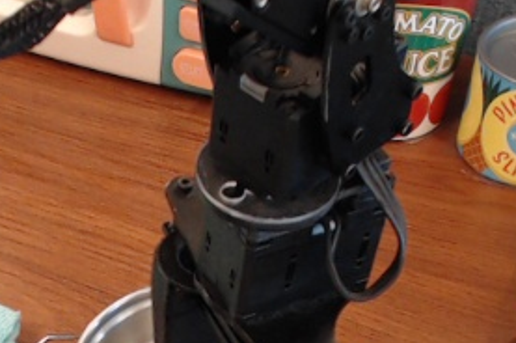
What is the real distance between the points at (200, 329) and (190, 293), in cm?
2.0
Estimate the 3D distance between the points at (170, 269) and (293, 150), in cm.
9.3
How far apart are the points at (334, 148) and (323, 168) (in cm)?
1.4
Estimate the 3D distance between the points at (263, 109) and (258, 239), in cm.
4.0
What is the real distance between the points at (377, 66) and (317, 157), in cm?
3.1
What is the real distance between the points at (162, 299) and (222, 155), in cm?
8.4
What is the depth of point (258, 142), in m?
0.29
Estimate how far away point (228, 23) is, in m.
0.29
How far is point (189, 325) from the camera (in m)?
0.39
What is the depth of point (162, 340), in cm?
39.0
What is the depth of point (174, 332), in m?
0.38
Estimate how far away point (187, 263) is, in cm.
36.7
